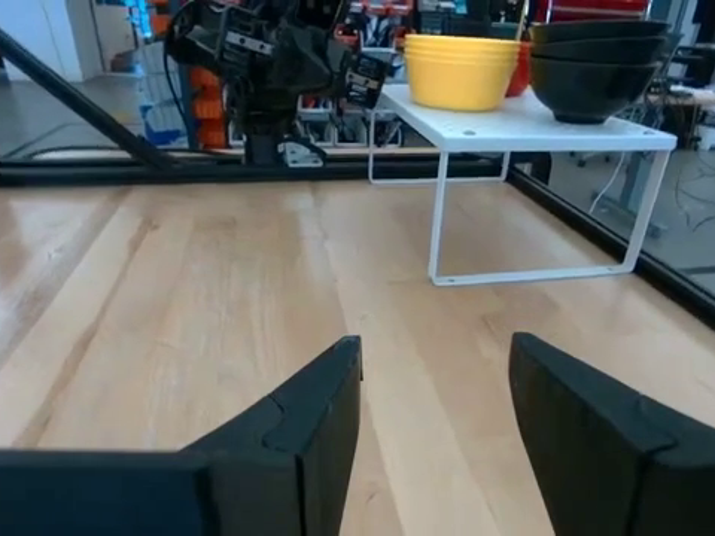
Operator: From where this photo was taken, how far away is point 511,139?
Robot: 0.390 m
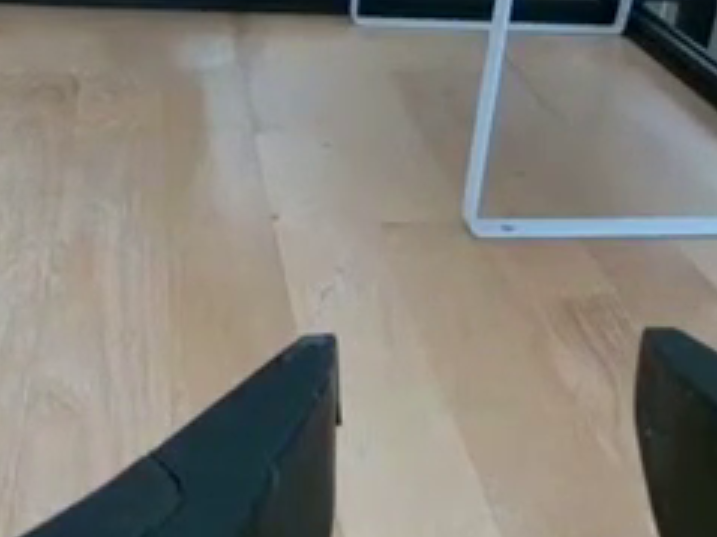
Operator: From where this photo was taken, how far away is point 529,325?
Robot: 0.388 m
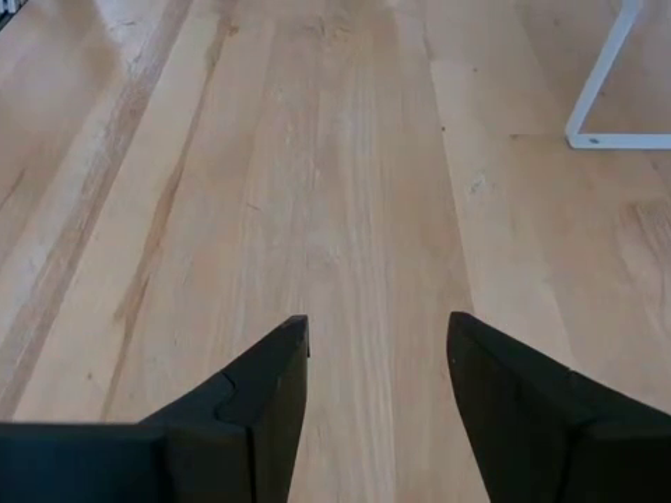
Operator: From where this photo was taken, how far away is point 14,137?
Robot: 0.349 m
